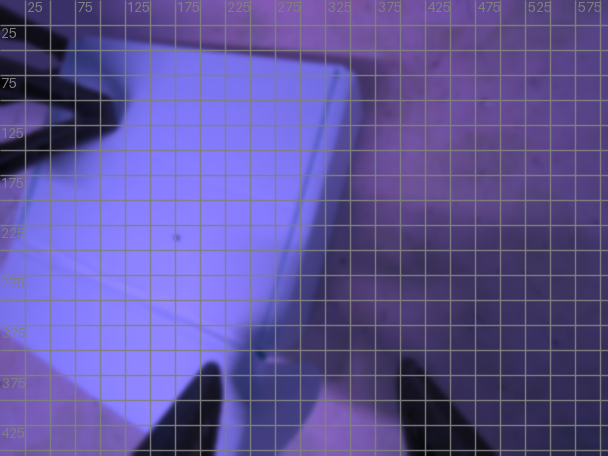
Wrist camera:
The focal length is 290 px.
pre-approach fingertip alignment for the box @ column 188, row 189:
4.6 centimetres left, then 4.0 centimetres up
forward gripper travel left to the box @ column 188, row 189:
4.9 centimetres
